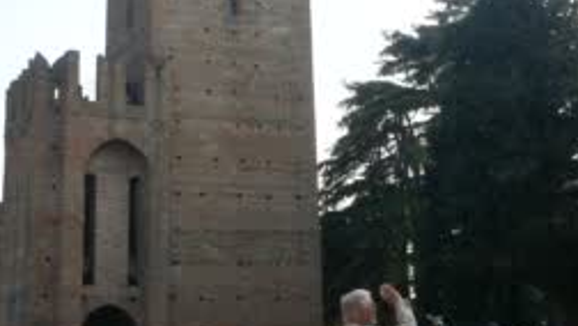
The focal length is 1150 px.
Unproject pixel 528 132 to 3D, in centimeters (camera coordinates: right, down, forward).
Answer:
(727, -95, 3518)

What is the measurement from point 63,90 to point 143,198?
4.59 meters

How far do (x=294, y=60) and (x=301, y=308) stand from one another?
8943 mm

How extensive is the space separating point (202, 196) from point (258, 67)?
532 centimetres

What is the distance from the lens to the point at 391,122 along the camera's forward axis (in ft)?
138

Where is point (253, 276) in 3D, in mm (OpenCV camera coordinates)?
(-1219, 3853, 39527)

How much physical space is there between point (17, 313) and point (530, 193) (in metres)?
17.0

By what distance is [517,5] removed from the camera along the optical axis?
3730 cm

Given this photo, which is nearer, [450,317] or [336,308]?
[450,317]

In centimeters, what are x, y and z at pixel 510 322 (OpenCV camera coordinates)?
(670, 481, 3550)

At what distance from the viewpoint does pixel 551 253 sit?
34392mm

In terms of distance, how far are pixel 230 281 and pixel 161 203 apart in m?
3.52

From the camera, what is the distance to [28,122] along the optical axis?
128ft

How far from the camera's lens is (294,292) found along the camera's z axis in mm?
40109

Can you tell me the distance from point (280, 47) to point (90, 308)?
459 inches

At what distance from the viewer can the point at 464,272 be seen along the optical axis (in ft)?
114

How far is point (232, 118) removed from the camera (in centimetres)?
4050

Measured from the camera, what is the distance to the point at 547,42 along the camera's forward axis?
120 feet

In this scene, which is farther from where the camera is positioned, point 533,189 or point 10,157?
point 10,157

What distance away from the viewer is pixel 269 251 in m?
40.0
